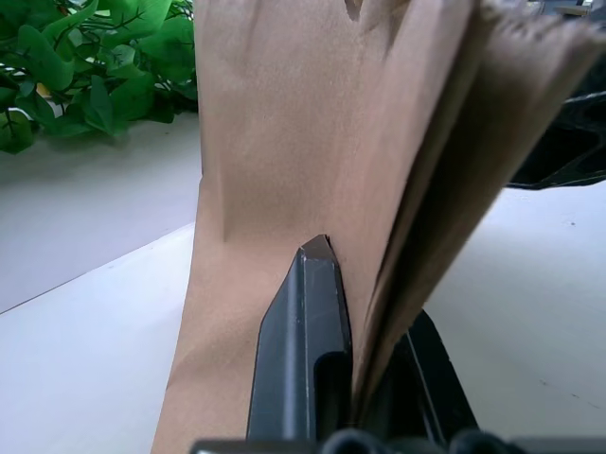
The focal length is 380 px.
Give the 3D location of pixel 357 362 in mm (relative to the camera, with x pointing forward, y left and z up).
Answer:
(63, -9, -22)

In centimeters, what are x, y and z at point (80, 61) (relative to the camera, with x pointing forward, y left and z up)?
(28.4, 17.2, 13.2)

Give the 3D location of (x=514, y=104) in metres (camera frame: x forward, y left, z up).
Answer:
(0.049, -0.028, 0.017)

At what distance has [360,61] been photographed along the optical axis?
3.20 inches

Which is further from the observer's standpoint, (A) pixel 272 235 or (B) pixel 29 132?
(B) pixel 29 132

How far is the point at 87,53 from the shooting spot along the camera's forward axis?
289 millimetres

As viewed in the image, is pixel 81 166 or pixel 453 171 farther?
pixel 81 166

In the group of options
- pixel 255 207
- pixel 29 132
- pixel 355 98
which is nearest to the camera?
pixel 355 98

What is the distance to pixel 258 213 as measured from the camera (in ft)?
0.43

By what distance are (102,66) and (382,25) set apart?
29.2 centimetres

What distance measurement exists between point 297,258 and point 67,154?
0.29 meters

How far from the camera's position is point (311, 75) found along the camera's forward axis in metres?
0.10

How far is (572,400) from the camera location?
154 millimetres

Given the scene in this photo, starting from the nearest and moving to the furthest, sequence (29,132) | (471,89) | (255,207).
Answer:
1. (471,89)
2. (255,207)
3. (29,132)

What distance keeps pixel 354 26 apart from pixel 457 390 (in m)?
0.08

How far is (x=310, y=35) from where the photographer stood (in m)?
0.10

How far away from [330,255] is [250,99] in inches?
2.91

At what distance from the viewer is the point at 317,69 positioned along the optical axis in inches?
3.87

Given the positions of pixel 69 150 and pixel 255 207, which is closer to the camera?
pixel 255 207

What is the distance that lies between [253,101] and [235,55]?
0.80 inches

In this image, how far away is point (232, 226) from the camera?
151mm

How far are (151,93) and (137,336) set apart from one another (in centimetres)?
24.4

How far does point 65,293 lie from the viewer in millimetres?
180
